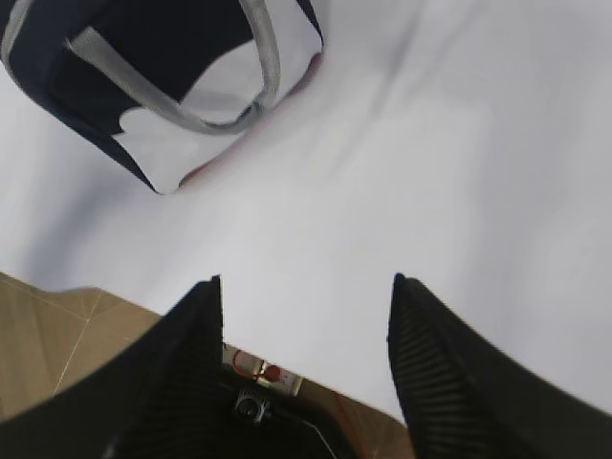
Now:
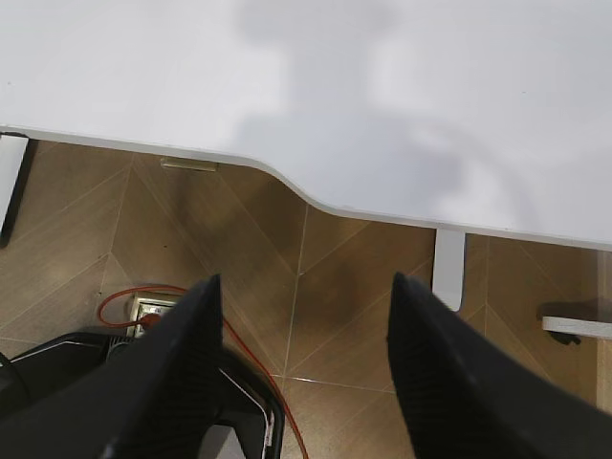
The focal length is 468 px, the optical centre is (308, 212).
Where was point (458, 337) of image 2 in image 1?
on the gripper
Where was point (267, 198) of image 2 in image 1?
hidden
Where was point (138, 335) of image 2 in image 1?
[262, 384]
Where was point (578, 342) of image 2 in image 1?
out of view
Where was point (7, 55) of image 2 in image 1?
[243, 300]
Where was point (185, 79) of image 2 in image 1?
[354, 344]
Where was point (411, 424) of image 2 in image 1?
on the gripper
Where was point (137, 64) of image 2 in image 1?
[323, 325]
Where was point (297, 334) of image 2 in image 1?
[396, 422]
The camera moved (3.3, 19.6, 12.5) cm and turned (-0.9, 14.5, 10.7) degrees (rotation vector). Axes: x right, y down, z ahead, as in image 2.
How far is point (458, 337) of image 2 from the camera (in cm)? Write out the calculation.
Same point in image 1: it moves with the camera, so can't triangulate
Estimated depth ≈ 8.8 cm
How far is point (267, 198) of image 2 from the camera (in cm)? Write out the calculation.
Same point in image 1: hidden, so can't triangulate
Estimated depth ≈ 113.8 cm
